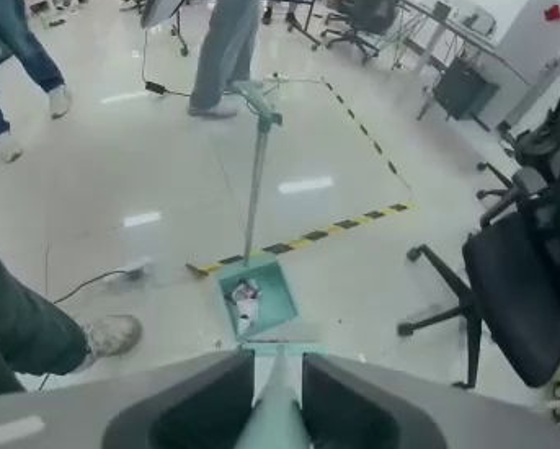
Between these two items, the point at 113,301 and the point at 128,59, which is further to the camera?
the point at 128,59

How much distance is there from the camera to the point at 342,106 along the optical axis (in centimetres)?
170.4

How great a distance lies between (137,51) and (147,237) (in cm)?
188.0

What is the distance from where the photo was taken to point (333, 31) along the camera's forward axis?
246.6cm

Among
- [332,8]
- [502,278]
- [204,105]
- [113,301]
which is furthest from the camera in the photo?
[332,8]

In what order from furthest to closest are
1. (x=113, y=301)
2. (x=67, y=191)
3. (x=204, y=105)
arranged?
(x=204, y=105), (x=67, y=191), (x=113, y=301)

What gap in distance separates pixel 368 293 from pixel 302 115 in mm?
1173

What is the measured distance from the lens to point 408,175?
1448mm

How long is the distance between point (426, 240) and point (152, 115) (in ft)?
5.591

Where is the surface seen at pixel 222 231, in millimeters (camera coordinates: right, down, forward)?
(-238, 26, 1012)

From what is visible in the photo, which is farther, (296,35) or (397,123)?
(296,35)

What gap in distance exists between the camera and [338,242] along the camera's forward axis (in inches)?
42.88

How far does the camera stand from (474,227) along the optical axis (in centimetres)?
134.5

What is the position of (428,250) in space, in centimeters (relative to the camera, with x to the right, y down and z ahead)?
(68.4, 11.6, 103.4)

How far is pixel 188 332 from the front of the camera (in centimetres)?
78.7

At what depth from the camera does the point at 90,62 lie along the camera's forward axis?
157.2cm

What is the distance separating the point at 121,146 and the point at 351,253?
128.6 centimetres

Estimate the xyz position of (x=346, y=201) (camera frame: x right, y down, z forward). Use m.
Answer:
(0.339, -0.117, 1.226)

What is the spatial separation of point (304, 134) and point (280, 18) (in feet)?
8.085

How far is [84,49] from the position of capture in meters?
1.692

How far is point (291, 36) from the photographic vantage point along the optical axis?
234.4 centimetres

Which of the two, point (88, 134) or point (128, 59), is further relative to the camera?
point (128, 59)

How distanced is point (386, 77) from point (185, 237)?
250.0 centimetres
